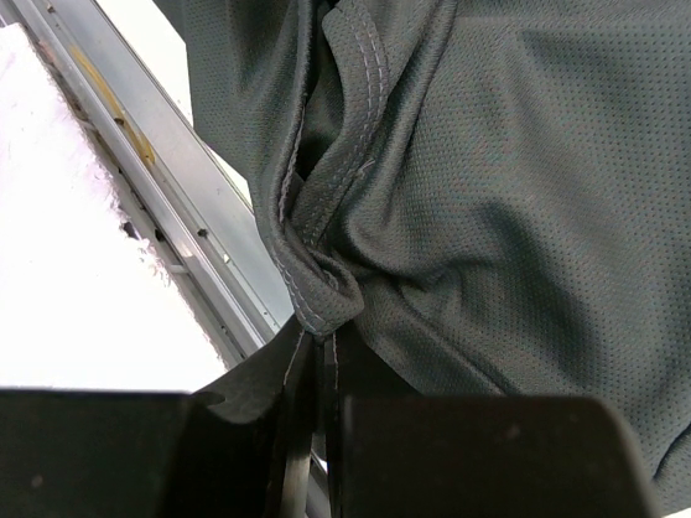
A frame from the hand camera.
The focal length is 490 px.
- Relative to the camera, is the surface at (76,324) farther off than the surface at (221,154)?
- yes
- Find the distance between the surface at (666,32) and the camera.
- roughly 10.0 cm
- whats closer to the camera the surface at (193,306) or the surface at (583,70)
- the surface at (583,70)
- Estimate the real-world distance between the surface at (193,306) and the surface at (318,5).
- roughly 11.6 cm
